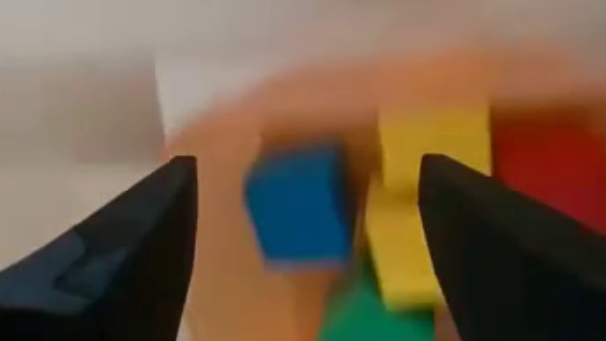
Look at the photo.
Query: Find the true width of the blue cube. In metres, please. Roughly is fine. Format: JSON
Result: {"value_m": 0.03}
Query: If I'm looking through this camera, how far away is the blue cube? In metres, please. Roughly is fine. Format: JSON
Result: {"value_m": 0.18}
